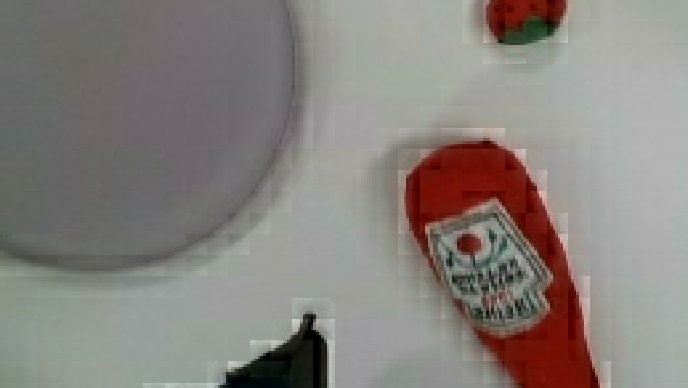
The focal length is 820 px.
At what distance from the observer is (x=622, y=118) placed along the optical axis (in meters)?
0.471

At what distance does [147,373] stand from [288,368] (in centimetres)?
35.5

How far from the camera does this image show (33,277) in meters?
0.461

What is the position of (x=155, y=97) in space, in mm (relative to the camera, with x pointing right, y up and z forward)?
(-102, 52, 447)

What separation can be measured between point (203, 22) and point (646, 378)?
1.050ft

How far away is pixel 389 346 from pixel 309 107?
0.470ft

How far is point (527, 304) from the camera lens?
439mm

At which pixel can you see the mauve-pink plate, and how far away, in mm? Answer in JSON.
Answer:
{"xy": [75, 65], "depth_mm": 440}

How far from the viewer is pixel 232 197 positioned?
17.99 inches

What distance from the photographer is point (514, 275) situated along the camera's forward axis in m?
0.438

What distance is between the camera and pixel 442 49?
1.534 ft

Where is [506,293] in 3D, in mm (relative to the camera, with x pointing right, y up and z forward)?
(87, -54, 439)

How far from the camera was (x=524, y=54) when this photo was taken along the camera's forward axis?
469 millimetres

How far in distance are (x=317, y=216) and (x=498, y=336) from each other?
0.120 meters

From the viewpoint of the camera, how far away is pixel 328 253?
1.530ft
